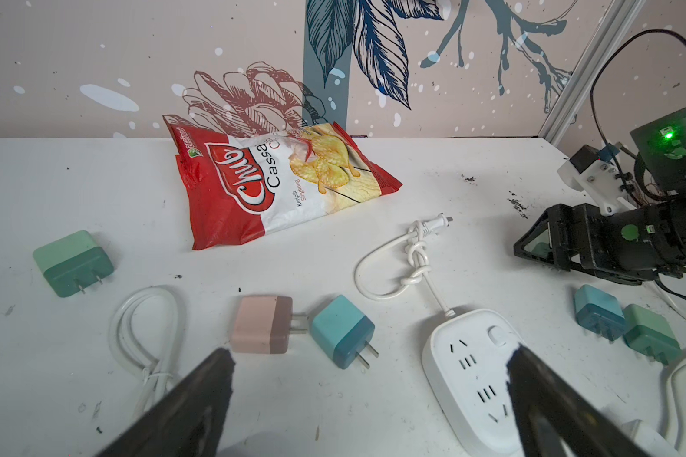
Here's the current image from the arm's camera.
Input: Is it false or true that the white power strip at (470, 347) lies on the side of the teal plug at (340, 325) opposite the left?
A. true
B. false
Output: A. true
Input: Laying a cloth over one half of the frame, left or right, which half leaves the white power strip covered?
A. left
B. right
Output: B. right
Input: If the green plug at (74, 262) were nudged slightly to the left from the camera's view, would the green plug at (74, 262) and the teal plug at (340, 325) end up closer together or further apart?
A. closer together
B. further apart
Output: B. further apart
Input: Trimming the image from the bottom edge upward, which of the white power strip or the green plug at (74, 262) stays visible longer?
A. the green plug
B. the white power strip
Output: A. the green plug
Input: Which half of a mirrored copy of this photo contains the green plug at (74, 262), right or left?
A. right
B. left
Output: A. right
